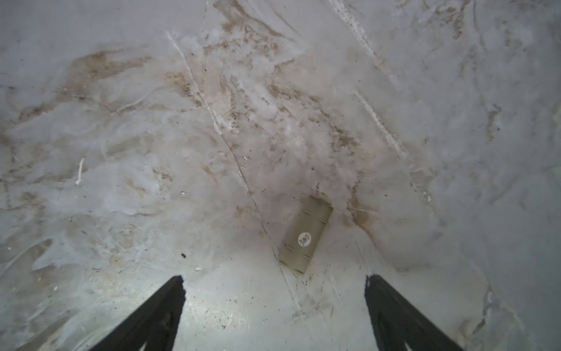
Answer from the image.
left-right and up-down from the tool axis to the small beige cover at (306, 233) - 0.026 m right, then 0.022 m down
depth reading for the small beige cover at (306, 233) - 0.155 m
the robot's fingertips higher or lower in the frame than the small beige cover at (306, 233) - lower
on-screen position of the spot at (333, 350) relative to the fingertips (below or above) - below
